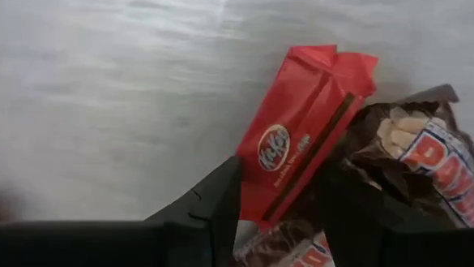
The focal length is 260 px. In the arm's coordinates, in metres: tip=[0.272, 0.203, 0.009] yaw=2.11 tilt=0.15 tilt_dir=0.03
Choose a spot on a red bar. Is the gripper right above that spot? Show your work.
Red bar: at (299, 150)
Where the gripper would land: (279, 166)
Error right in the image ~ 0.007 m
Error up in the image ~ 0.012 m
Image right, in the arm's axes = (cos(yaw), sin(yaw)) = (cos(2.11), sin(2.11)) = (-0.513, 0.858)
Image up, in the arm's axes = (-sin(yaw), cos(yaw)) = (-0.858, -0.513)
Move = error right * image right + error up * image up = 0.007 * (-0.513, 0.858) + 0.012 * (-0.858, -0.513) = (-0.014, 0.000) m
Target = tip + move = (0.272, 0.203) + (-0.014, 0.000) = (0.258, 0.203) m
Length of the move = sqrt((-0.014)**2 + 0.000**2) = 0.014 m
Lined up (within 0.02 m)? 0.014 < 0.02, so yes
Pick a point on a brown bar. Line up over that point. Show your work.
Brown bar: at (433, 170)
Where the gripper would land: (279, 166)
Error right in the image ~ 0.051 m
Error up in the image ~ 0.013 m
Image right, in the arm's axes = (cos(yaw), sin(yaw)) = (cos(2.11), sin(2.11)) = (-0.513, 0.858)
Image up, in the arm's axes = (-sin(yaw), cos(yaw)) = (-0.858, -0.513)
Move = error right * image right + error up * image up = 0.051 * (-0.513, 0.858) + 0.013 * (-0.858, -0.513) = (-0.037, 0.037) m
Target = tip + move = (0.272, 0.203) + (-0.037, 0.037) = (0.235, 0.240) m
Length of the move = sqrt((-0.037)**2 + 0.037**2) = 0.052 m
Lined up before the move (within 0.02 m)? 0.052 >= 0.02, so no
